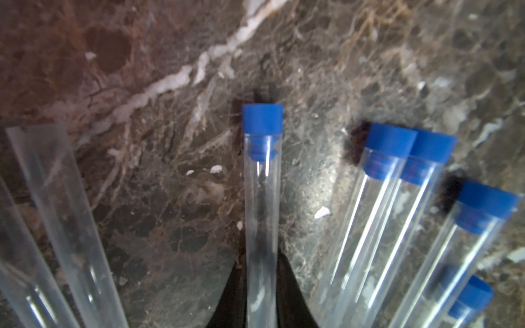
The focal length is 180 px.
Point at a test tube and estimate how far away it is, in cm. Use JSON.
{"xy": [261, 220], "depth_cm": 8.9}
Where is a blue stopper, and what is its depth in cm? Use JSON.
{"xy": [432, 147], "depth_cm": 6.9}
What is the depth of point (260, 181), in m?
0.084
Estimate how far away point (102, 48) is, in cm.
7.3
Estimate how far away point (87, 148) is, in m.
0.082
